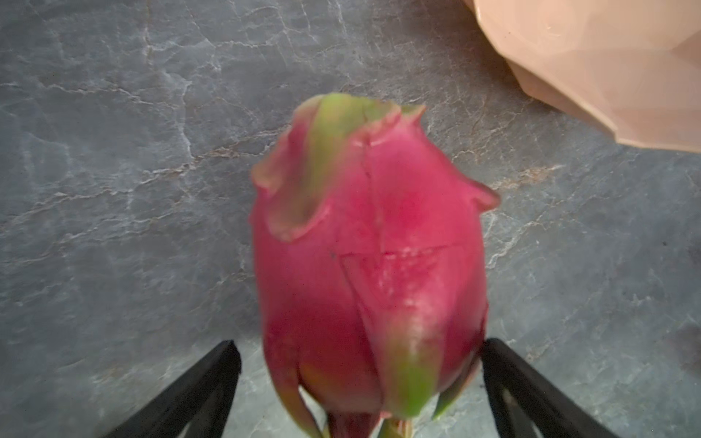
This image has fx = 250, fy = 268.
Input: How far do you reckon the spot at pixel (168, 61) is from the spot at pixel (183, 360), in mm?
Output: roughly 149 mm
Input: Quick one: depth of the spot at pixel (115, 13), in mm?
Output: roughly 129 mm
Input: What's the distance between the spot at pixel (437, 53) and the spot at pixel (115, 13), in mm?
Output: roughly 184 mm
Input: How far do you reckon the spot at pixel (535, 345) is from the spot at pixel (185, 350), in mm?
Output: roughly 219 mm
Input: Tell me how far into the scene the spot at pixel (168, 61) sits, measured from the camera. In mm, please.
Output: roughly 133 mm
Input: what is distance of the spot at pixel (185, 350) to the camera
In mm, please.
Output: roughly 129 mm
